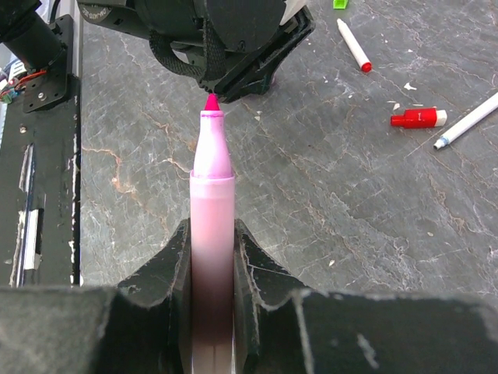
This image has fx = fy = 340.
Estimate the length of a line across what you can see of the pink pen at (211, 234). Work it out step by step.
Real size ≈ 1.4 cm
Opposite edges: (191, 234), (233, 234)
Size in the image = 233 - 191 = 42 px
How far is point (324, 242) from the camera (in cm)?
26.9
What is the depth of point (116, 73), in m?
0.450
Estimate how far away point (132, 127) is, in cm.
39.3
